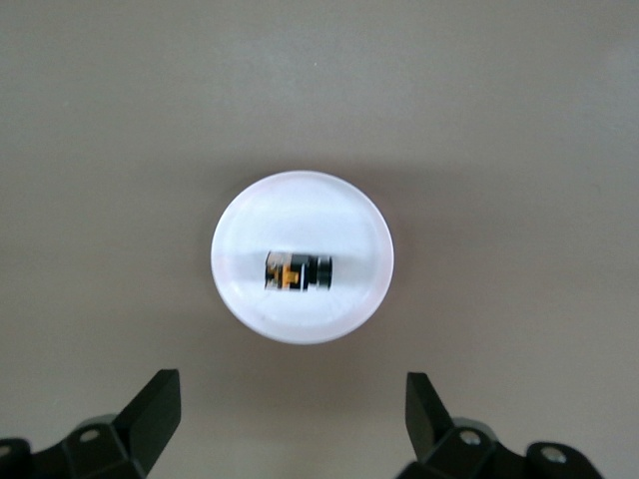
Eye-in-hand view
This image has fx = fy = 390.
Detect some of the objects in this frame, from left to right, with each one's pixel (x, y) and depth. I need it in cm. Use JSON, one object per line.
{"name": "black cylindrical component", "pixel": [284, 270], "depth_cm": 37.7}
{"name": "white round plate", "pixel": [297, 211], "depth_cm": 39.6}

